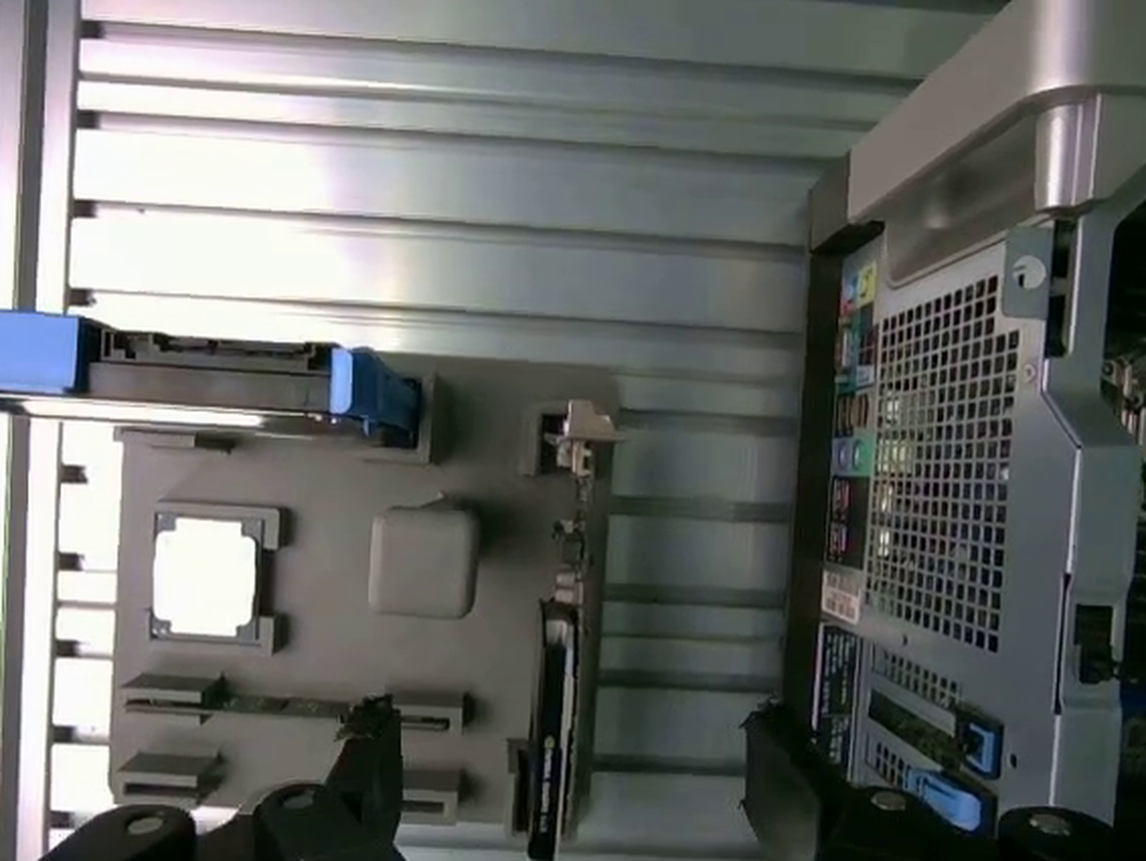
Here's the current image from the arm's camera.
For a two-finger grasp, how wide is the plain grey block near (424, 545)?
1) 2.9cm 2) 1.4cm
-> 1) 2.9cm
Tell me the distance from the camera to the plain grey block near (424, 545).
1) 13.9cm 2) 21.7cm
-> 2) 21.7cm
